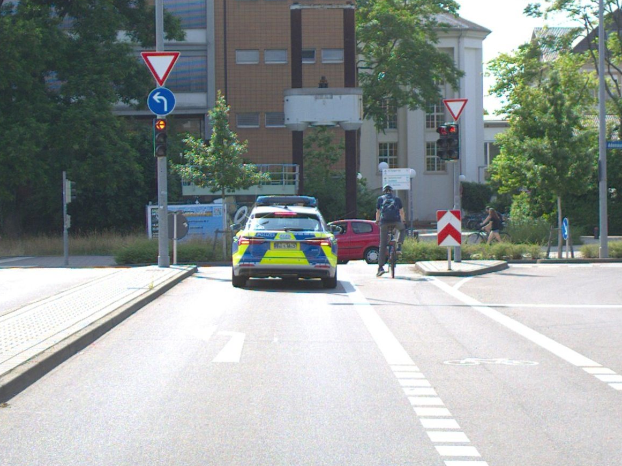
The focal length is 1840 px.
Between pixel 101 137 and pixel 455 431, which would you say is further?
pixel 101 137

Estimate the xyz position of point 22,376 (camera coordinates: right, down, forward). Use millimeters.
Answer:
(-2295, 1133, 14559)

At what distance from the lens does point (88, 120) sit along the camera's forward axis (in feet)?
256

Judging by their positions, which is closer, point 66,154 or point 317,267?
point 317,267

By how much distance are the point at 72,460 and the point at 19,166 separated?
66.2 metres

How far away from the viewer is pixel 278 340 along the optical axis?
20284 millimetres

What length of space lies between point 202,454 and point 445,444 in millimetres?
1697

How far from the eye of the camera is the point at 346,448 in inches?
460

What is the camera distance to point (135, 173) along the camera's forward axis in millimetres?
79527

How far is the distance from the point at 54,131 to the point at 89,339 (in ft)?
194

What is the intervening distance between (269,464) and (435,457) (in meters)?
1.12

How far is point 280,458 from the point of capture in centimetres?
1113

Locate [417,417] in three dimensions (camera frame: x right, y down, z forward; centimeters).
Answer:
(77, 133, 1333)

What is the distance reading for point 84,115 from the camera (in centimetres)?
7787

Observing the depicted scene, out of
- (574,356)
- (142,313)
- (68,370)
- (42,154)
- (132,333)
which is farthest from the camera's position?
(42,154)

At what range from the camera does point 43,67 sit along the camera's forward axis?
76.6m

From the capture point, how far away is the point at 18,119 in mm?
77184

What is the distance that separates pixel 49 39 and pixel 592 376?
62067 mm

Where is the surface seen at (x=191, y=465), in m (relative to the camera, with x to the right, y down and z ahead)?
(-0.70, 1.36, 10.76)

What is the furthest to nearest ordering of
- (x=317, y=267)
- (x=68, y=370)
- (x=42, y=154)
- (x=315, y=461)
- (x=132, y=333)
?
(x=42, y=154)
(x=317, y=267)
(x=132, y=333)
(x=68, y=370)
(x=315, y=461)

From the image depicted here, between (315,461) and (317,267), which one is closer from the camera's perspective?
(315,461)

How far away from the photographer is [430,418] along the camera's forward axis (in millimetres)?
13370

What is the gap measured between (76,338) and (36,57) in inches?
2330
